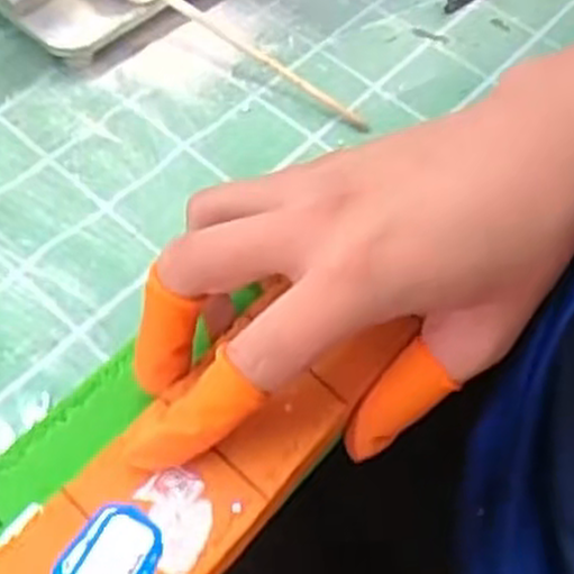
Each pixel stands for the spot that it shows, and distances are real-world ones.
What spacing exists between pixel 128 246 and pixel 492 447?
0.638 feet

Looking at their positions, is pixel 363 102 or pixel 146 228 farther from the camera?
pixel 363 102

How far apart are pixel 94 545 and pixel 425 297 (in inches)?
5.02

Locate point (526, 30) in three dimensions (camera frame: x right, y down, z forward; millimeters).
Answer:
(127, -136, 456)

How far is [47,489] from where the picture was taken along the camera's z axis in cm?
30.5

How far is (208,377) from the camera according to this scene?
28.6cm

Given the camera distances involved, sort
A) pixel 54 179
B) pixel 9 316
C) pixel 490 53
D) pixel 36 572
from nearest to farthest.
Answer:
pixel 36 572 < pixel 9 316 < pixel 54 179 < pixel 490 53

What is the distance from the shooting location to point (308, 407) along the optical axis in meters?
0.312

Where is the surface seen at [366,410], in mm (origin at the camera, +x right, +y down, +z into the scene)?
(28, 43, 319)

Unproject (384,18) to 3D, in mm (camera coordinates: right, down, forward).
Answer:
(52, -142, 453)

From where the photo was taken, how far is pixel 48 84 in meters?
0.410

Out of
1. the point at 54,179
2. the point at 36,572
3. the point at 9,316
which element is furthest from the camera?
the point at 54,179

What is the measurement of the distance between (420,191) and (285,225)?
0.045 m

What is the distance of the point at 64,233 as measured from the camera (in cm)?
36.8

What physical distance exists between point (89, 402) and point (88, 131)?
13.8 cm

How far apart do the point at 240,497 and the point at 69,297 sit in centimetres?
11.3

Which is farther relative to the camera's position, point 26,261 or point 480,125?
point 26,261

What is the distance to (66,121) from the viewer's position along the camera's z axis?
0.402 metres

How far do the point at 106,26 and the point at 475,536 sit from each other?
299mm

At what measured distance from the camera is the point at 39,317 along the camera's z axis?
1.139 feet

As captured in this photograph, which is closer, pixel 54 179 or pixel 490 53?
pixel 54 179

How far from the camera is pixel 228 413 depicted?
28.4cm

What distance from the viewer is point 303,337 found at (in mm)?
275
